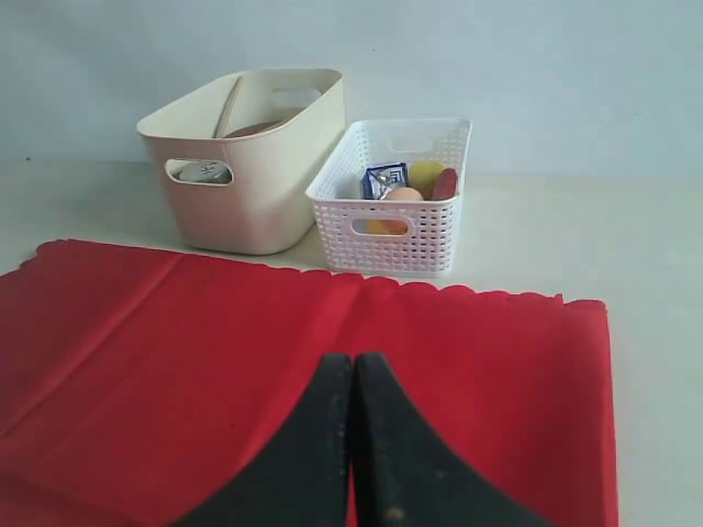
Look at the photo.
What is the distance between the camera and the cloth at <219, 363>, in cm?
45.4 cm.
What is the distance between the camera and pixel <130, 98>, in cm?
83.7 cm.
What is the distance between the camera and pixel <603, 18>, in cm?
57.3 cm.
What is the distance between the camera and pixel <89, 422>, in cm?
41.4 cm.
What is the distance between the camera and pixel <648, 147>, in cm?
63.4 cm.
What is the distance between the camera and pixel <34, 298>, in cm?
56.6 cm.
